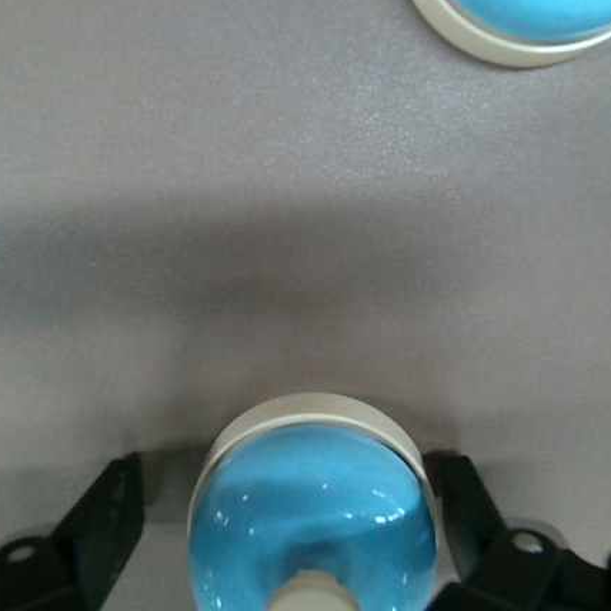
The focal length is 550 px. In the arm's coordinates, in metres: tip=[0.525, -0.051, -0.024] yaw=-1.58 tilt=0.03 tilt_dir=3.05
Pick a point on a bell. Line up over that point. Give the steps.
Bell: at (311, 517)
Spot straight below the gripper: (290, 471)
Gap right in the image ≈ 0.008 m
Gap up in the image ≈ 0.015 m (as if seen from straight overhead; perspective puts the point's pixel below the landing spot)
Image right, in the arm's axes = (cos(yaw), sin(yaw)) = (cos(-1.58), sin(-1.58)) = (-0.009, -1.000)
Image up, in the arm's axes = (-sin(yaw), cos(yaw)) = (1.000, -0.009)
Move = gap right · image right + gap up · image up = 0.008 · (-0.009, -1.000) + 0.015 · (1.000, -0.009) = (0.015, -0.008) m
New position = tip + move = (0.525, -0.051) + (0.015, -0.008) = (0.540, -0.059) m
Distance to move = √(0.015² + (-0.008)²) = 0.017 m
Lined up already (within 0.02 m)? 0.017 < 0.02, so yes
